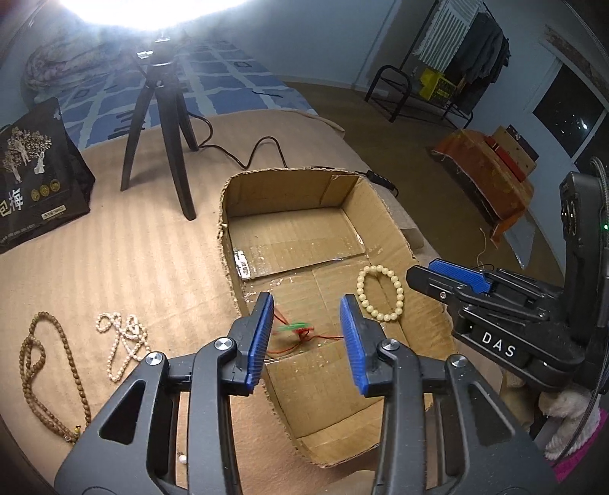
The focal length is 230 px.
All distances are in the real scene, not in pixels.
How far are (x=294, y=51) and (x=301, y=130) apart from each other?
1.362 m

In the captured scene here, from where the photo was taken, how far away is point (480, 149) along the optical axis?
1.061 m

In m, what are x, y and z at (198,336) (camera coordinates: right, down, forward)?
(-0.097, 0.088, 0.185)

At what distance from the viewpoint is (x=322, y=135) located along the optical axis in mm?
437

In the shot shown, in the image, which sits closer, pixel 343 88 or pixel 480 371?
pixel 480 371

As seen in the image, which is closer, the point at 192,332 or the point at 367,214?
the point at 192,332

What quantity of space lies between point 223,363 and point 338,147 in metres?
0.432

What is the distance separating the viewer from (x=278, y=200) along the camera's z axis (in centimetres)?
26.7

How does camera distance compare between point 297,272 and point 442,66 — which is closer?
point 297,272

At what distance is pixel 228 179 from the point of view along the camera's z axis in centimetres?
21.2

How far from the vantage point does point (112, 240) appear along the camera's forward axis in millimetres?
203

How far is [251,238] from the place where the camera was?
0.816 ft

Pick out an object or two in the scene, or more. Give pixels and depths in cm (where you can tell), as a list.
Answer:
- black snack bag [34, 175]
- green jade pendant [293, 326]: 20.6 cm
- black tripod [170, 129]: 19.0 cm
- pearl necklace [124, 341]
- open cardboard box [228, 213]
- brown bead necklace [38, 366]

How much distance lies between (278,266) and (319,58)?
1.778 metres

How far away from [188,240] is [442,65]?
2161mm

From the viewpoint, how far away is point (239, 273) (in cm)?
22.3

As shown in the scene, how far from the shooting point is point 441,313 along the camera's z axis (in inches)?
7.78

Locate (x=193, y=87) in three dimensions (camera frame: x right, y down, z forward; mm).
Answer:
(-288, -394, 463)
